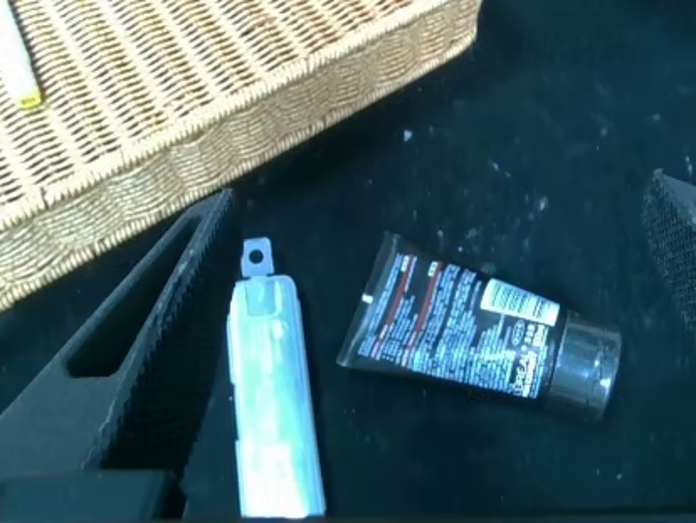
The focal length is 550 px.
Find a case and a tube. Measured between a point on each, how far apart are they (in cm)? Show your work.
Case: at (274, 406), depth ~ 25.7 cm
Tube: at (469, 337), depth ~ 25.9 cm
Gap in the image plane ~ 9.8 cm
Depth gap = 25.9 - 25.7 = 0.2 cm
Distance = sqrt(gap in the image plane**2 + depth gap**2) = sqrt(9.8**2 + 0.2**2) = 9.8 cm
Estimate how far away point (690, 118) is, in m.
0.35
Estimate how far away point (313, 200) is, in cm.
31.1
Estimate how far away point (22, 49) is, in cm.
31.5
